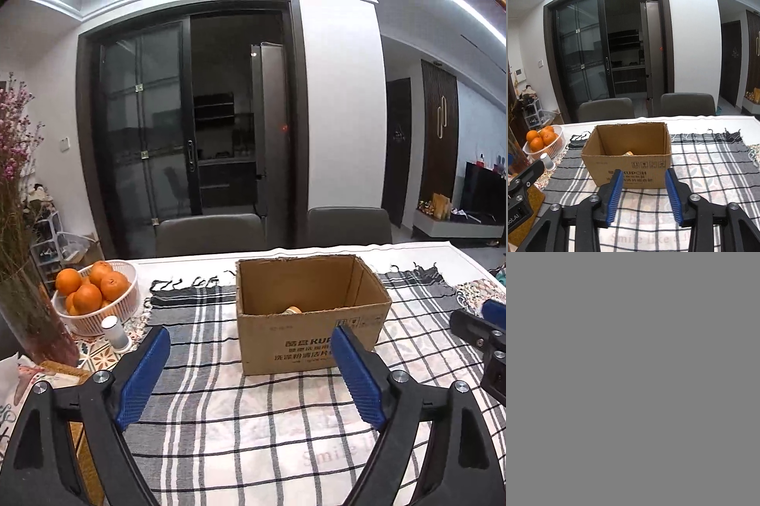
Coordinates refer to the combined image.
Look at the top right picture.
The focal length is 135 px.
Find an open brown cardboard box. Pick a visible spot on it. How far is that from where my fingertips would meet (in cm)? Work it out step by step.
Where the fingertips would meet: pixel (644, 174), depth: about 12.9 cm
Open brown cardboard box: pixel (627, 162), depth: about 31.6 cm
Forward = object depth - fingertip depth = 31.6 - 12.9 = 18.7 cm
Right of the fingertips: about -3.9 cm
Down from the fingertips: about 2.1 cm
Total distance = sqrt(forward^2 + right^2 + down^2) = sqrt(18.7^2 + (-3.9)^2 + 2.1^2) = 19.2 cm
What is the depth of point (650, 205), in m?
0.345
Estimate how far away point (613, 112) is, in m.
0.787
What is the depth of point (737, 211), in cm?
6.2
